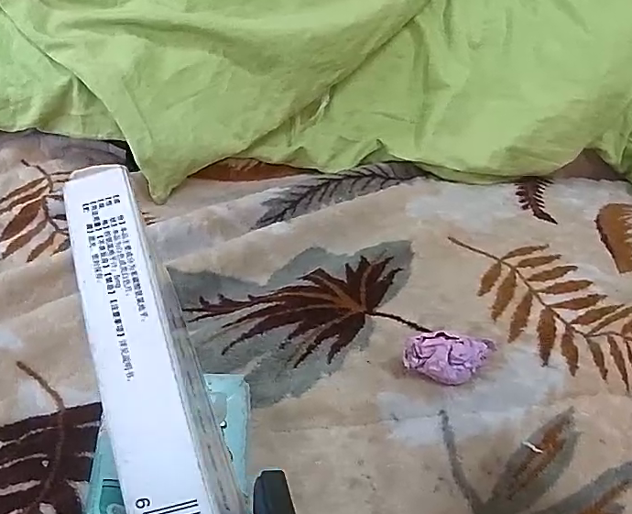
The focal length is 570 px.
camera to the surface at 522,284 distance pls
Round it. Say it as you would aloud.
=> Thirty-five centimetres
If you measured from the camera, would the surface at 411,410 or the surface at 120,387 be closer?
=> The surface at 120,387
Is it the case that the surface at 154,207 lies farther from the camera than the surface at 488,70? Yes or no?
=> No
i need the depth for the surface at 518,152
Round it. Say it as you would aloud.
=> Fifty centimetres
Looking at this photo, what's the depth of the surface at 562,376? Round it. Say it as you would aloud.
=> Twenty-eight centimetres
